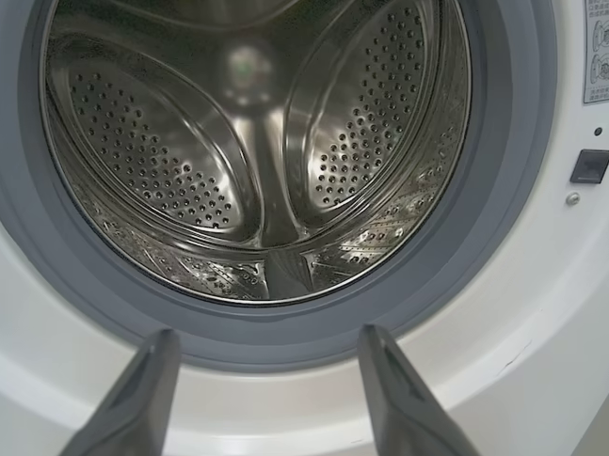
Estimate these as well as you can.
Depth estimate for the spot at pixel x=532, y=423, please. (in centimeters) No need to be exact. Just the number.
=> 40
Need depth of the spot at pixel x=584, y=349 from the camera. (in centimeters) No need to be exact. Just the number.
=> 36
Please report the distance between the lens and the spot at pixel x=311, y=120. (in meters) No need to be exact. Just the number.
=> 0.60
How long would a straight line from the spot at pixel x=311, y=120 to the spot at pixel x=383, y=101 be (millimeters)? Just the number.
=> 95
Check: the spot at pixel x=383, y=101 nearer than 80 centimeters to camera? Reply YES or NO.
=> YES
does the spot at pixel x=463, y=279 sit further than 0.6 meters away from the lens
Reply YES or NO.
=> NO
